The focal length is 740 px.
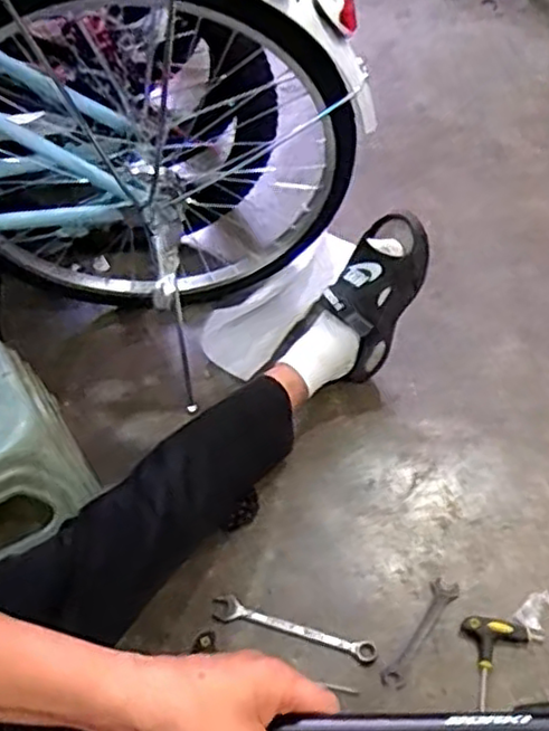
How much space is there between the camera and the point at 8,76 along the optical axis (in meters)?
0.922

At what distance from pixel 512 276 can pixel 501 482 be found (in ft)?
1.424

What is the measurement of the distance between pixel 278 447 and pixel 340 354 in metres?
0.160

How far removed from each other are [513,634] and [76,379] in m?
0.757

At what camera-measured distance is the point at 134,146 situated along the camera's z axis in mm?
1033

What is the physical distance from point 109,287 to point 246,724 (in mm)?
925

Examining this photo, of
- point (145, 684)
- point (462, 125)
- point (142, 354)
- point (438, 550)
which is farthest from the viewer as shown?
point (462, 125)

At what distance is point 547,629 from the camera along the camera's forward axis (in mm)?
915

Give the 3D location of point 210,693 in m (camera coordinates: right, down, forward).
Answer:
(-0.037, 0.188, 0.416)

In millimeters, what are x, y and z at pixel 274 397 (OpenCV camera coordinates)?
(0, 46, 1035)

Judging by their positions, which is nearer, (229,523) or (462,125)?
(229,523)

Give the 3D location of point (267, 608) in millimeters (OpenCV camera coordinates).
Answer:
(-9, 314, 942)

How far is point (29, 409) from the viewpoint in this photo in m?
0.886

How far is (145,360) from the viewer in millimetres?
1204

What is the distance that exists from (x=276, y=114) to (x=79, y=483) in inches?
21.49

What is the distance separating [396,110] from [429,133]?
9.8 centimetres

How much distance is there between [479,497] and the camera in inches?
40.99

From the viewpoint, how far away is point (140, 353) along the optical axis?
1.210 meters

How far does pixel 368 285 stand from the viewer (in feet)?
3.396

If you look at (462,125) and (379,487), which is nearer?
(379,487)

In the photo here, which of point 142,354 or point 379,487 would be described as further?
point 142,354

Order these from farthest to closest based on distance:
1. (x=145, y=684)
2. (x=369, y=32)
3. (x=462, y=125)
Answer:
(x=369, y=32)
(x=462, y=125)
(x=145, y=684)

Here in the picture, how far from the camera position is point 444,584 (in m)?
0.963
